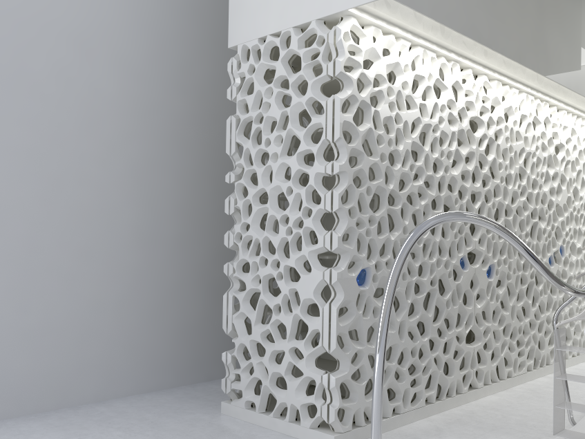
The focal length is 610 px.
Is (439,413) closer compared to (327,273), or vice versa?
(327,273)

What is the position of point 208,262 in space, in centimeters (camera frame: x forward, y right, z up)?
(636, -87, -45)

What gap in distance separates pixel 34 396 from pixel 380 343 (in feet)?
10.7

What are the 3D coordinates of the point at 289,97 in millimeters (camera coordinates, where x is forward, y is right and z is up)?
(7254, -41, 1437)

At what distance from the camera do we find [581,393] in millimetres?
6111

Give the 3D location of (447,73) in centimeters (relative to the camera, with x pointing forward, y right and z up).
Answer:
(548, 138, 129)

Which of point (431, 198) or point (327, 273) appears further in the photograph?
point (431, 198)

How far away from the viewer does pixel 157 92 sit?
19.5 feet

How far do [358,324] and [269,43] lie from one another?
7.61ft

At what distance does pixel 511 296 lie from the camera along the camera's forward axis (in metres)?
6.41

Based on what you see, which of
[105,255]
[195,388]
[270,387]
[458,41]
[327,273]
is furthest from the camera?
[195,388]

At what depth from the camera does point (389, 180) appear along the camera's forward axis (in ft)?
15.9

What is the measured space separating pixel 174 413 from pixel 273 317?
4.16ft

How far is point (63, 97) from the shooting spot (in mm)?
5271

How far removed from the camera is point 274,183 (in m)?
4.81

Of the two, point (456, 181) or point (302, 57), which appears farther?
point (456, 181)

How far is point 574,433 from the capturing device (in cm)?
412

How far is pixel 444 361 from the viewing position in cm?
536

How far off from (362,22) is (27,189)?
2.99 metres

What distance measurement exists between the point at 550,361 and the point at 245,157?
446cm

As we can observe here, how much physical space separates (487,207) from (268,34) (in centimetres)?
271

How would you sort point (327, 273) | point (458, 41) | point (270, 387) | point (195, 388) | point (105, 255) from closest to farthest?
point (327, 273) → point (270, 387) → point (458, 41) → point (105, 255) → point (195, 388)

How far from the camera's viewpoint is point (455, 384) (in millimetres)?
5499
